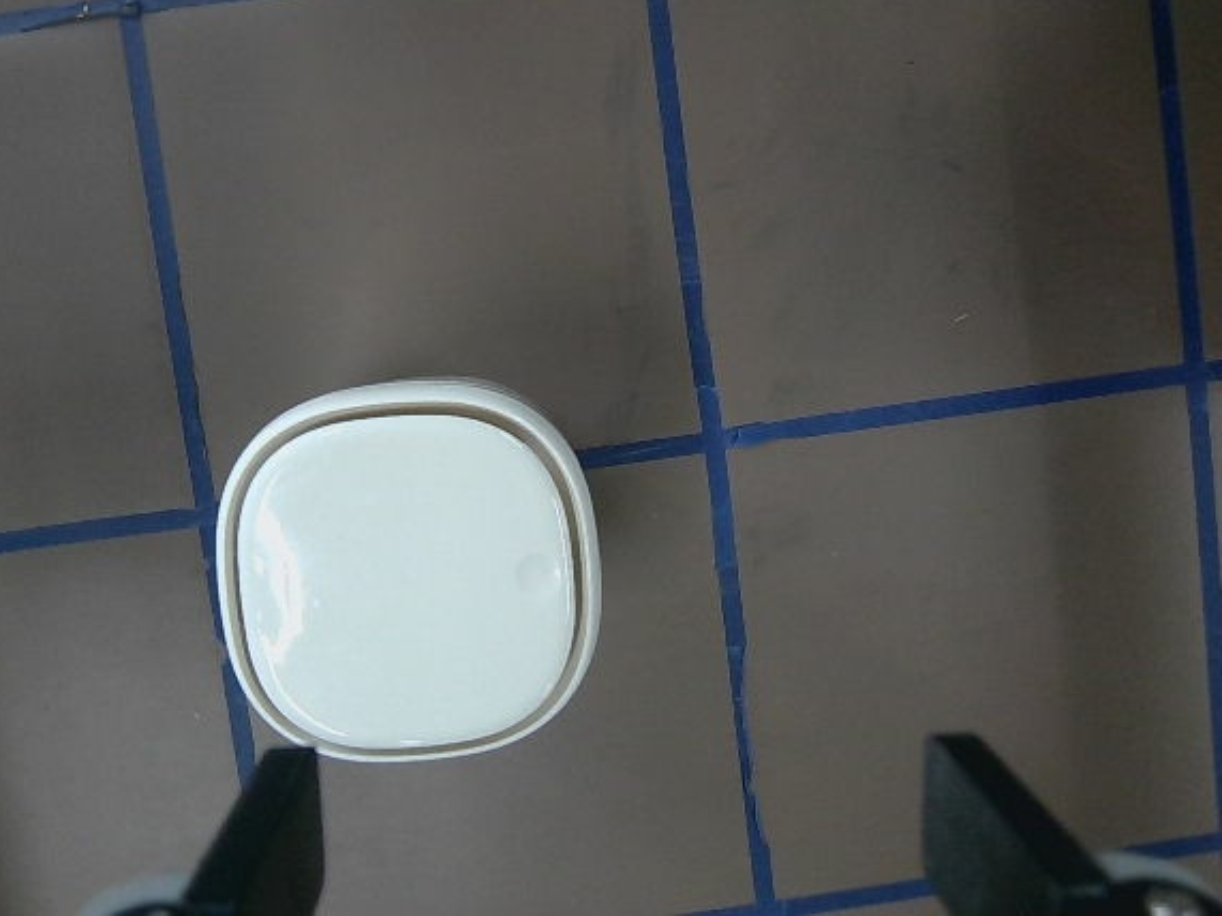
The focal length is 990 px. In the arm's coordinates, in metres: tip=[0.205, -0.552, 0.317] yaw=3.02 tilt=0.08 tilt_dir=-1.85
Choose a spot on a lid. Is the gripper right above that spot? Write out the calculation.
Lid: at (405, 574)
Where the gripper would land: (573, 565)
Offset right in the picture ≈ -0.058 m
Offset up in the picture ≈ -0.002 m
Picture right, in the arm's axes = (cos(yaw), sin(yaw)) = (cos(3.02), sin(3.02)) = (-0.993, 0.121)
Picture up, in the arm's axes = (-sin(yaw), cos(yaw)) = (-0.121, -0.993)
Move = offset right × picture right + offset up × picture up = -0.058 × (-0.993, 0.121) + (-0.002) × (-0.121, -0.993) = (0.058, -0.005) m
Goal = tip + move = (0.205, -0.552) + (0.058, -0.005) = (0.263, -0.557) m
Distance to move = √(0.058² + (-0.005)²) = 0.058 m
Lined up (within 0.02 m)? 0.058 ≥ 0.02, so no
